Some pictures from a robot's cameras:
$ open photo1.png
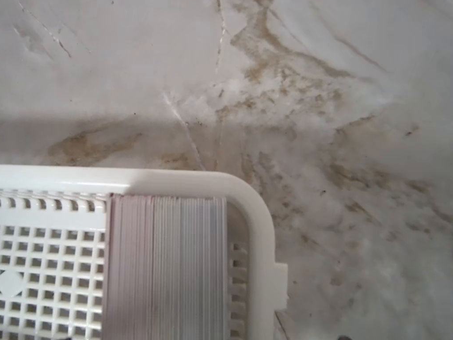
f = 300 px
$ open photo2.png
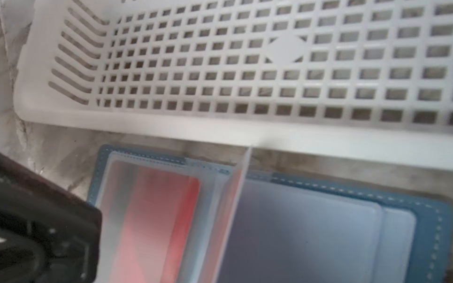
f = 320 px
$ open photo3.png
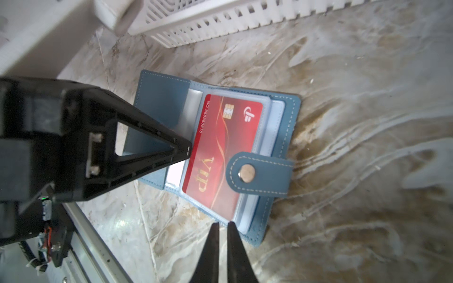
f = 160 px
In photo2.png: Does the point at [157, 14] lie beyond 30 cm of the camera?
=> Nope
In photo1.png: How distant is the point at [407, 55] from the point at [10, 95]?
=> 21.4 cm
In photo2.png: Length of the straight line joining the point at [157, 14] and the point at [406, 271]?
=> 16.8 cm
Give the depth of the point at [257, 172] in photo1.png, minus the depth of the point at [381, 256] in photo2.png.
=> 3.3 cm
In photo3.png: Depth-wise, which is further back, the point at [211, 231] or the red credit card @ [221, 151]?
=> The red credit card @ [221, 151]
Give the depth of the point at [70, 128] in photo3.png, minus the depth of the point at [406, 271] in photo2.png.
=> -3.3 cm
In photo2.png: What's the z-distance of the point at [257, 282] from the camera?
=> 12.3 cm
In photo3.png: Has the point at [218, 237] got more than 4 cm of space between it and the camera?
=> Yep
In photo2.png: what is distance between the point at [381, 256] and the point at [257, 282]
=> 4.2 cm
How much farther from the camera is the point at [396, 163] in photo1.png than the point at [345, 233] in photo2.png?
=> 2.1 cm
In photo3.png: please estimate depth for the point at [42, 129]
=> 6.8 cm
